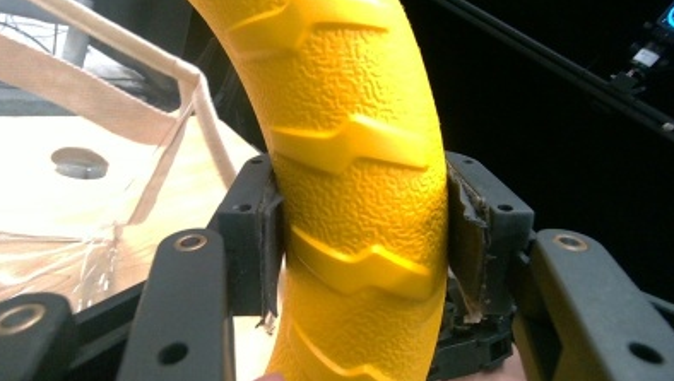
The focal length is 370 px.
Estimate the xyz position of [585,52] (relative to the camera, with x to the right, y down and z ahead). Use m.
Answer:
(0.647, -0.360, 0.957)

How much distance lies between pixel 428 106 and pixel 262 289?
0.185 ft

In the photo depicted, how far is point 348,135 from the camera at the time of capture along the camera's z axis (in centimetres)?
7.9

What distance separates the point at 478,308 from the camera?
85 mm

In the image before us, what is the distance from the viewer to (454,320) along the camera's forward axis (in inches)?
13.73

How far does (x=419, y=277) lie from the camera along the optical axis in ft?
0.284

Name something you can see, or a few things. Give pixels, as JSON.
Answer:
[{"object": "ring", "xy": [358, 180]}]

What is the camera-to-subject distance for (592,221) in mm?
1019

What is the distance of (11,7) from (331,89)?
192.5 centimetres

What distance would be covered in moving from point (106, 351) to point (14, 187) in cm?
34.5

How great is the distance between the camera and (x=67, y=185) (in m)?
0.344

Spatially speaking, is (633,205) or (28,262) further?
(633,205)

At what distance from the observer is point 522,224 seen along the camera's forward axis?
7.9cm

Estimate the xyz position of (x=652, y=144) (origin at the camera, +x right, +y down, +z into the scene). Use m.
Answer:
(0.788, -0.115, 0.921)

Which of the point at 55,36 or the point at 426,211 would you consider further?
the point at 55,36

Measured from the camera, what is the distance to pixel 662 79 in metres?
0.904

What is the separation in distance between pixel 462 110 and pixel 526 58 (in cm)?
21.3

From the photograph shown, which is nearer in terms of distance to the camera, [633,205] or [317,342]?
[317,342]
